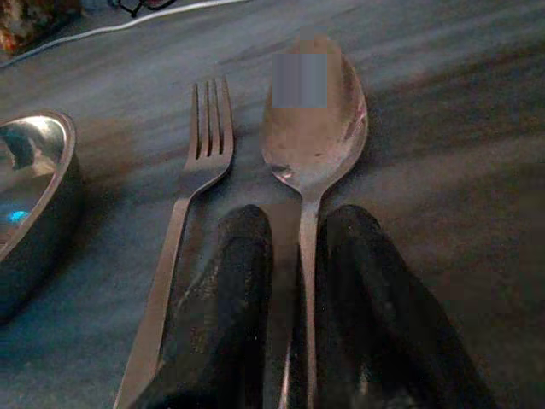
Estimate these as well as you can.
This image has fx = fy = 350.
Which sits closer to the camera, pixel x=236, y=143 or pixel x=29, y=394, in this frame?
pixel x=29, y=394
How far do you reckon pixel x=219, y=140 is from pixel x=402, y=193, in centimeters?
8.0
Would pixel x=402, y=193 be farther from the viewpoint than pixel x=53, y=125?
no
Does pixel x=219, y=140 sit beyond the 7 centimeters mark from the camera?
yes
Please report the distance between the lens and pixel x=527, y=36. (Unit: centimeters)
13.1
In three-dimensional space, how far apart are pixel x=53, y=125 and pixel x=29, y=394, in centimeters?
11.1
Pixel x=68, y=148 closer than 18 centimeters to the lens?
yes
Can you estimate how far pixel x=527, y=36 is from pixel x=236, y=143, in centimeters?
12.1
